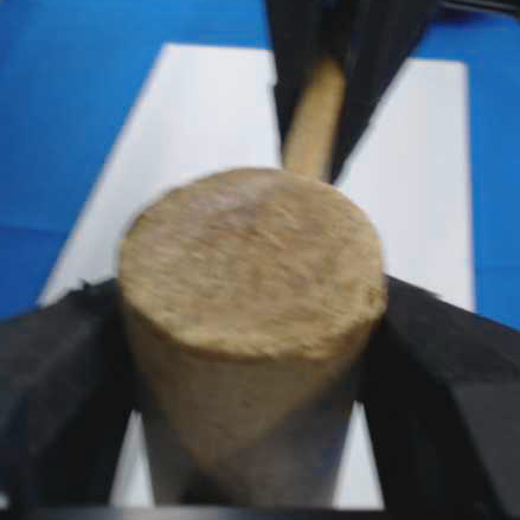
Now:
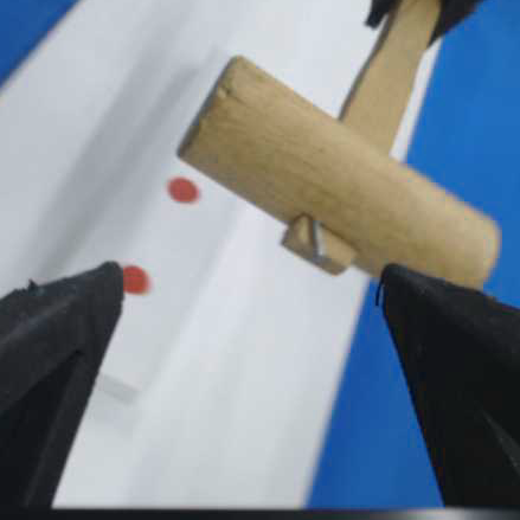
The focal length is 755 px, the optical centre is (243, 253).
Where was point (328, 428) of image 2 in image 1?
out of view
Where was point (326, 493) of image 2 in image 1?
out of view
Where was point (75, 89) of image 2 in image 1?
hidden
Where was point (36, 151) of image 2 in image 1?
hidden
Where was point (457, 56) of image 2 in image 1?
[487, 111]
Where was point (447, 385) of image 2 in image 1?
on the gripper
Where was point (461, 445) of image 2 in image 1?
on the gripper
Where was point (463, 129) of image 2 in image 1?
out of view
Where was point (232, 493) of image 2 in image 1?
out of view
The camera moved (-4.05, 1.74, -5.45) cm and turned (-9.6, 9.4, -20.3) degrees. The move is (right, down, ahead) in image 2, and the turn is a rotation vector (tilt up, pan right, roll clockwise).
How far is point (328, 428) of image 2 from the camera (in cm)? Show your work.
Same point in image 1: out of view, so can't triangulate
Depth by eye: about 36.7 cm
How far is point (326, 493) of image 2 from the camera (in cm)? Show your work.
Same point in image 1: out of view, so can't triangulate
Depth by eye: about 34.8 cm
